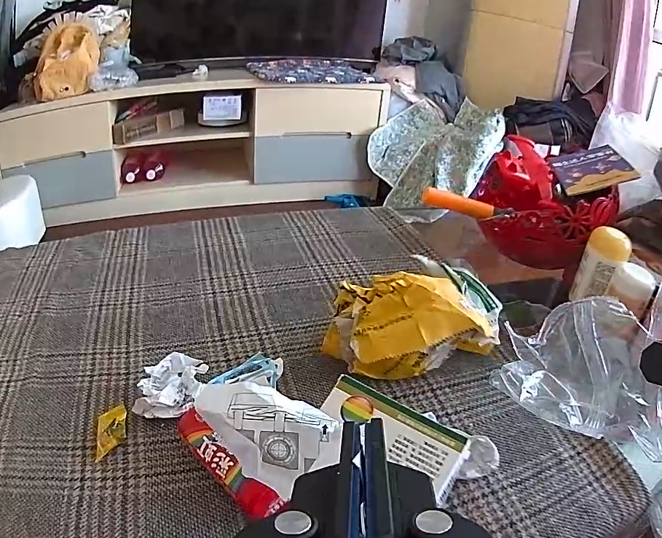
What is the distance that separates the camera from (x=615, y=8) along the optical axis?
1439 millimetres

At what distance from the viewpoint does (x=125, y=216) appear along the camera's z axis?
1520 millimetres

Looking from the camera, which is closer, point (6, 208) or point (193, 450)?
point (193, 450)

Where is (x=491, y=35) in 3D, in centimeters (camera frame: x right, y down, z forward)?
(65.6, -102.2, 166.2)

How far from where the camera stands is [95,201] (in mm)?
1467

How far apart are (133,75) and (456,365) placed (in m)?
1.51

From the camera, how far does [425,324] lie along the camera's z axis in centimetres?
31.8

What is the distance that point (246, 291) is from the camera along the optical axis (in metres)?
0.46

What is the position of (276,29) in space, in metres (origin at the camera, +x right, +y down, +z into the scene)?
(-0.241, -1.007, 1.693)

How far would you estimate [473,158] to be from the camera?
5.023ft

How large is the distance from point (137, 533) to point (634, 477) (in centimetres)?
36.2

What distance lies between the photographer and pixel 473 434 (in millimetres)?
312

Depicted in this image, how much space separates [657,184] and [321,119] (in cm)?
120.5

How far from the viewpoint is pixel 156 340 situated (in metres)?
0.39

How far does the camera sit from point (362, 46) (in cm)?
181.6

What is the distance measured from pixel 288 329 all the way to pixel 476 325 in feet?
0.57

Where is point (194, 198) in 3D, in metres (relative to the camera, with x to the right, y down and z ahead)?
(-0.497, -0.262, 1.577)

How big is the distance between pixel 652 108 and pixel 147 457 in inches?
99.74

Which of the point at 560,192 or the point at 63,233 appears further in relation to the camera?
the point at 63,233

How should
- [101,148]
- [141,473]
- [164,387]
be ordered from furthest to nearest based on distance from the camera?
[101,148]
[164,387]
[141,473]

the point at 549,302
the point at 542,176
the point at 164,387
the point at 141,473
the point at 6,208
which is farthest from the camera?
the point at 6,208

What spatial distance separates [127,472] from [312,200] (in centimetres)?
148.4

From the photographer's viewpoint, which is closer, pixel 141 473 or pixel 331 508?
pixel 331 508
